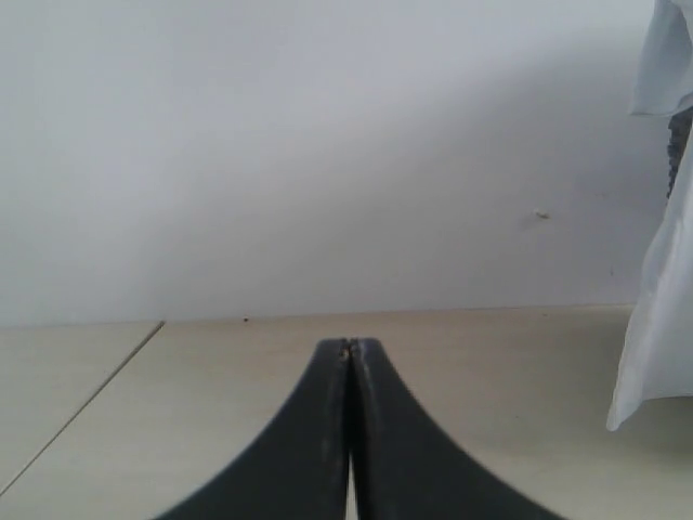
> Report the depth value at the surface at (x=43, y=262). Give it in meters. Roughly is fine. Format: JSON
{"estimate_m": 0.75}
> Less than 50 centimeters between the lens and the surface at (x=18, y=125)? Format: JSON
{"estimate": false}
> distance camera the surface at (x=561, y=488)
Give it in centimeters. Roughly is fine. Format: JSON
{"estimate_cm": 40}
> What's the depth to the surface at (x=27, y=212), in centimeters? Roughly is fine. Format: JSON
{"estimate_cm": 73}
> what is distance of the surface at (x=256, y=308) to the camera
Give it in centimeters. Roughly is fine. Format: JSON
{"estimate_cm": 74}
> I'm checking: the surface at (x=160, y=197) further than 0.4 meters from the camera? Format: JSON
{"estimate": true}
